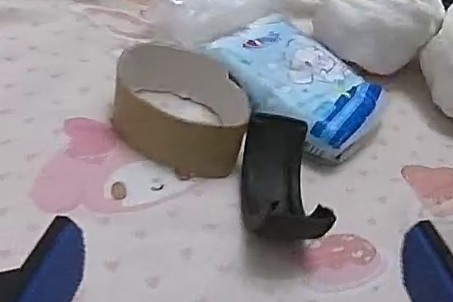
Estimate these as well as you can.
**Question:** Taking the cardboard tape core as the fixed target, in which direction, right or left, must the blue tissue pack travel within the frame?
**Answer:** left

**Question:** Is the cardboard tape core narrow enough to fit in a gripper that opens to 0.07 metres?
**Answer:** yes

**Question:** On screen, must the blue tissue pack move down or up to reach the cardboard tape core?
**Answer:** down

